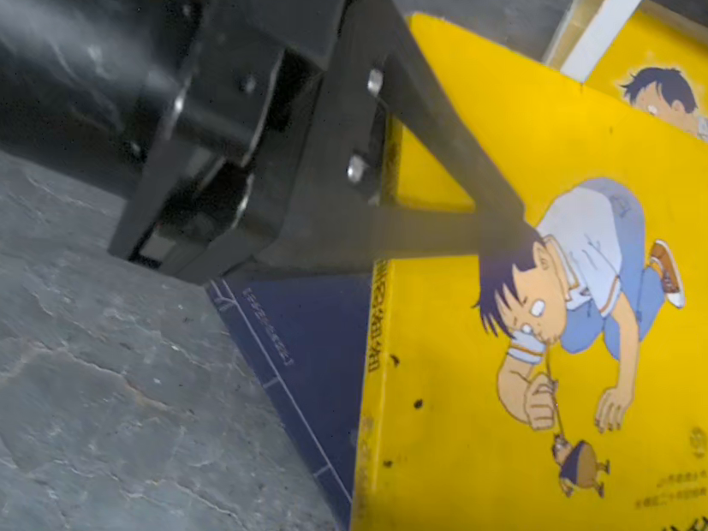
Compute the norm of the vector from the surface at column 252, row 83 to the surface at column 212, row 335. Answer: Somewhere around 249 millimetres.
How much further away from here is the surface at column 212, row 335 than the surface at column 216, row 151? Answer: Depth difference is 234 millimetres.
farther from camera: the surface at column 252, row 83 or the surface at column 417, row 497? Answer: My answer is the surface at column 417, row 497.
